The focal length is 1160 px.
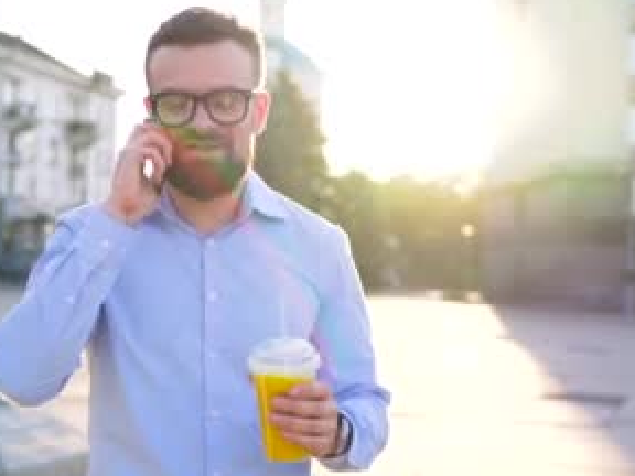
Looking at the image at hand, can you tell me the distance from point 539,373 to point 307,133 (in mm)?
42345

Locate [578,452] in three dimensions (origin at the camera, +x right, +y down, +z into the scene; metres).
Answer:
(2.07, 1.72, 9.42)

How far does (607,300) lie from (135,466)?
4800 centimetres

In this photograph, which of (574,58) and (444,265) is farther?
(444,265)

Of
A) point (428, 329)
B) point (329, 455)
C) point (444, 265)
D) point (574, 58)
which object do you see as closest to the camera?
point (329, 455)

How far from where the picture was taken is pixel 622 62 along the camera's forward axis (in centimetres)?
4936

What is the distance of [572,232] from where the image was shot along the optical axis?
49525mm

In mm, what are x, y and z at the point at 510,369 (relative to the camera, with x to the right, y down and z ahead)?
(2829, 1943, 17412)

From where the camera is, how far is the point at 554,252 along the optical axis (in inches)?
1983

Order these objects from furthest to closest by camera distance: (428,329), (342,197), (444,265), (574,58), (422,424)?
1. (444,265)
2. (342,197)
3. (574,58)
4. (428,329)
5. (422,424)

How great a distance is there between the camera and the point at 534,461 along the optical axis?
888 cm

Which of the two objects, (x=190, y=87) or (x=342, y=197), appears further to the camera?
(x=342, y=197)

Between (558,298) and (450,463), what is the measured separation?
1681 inches

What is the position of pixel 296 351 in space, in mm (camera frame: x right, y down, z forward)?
(-38, 207, 2109)

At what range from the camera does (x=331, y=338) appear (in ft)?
8.09

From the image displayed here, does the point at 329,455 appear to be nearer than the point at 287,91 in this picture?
Yes

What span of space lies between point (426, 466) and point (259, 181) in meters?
6.33

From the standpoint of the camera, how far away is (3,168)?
231ft

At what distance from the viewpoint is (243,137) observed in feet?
7.50

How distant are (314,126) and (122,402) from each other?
56780mm

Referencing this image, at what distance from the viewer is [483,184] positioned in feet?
198

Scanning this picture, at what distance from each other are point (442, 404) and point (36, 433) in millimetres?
6480

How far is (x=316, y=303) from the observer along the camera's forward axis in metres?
2.45
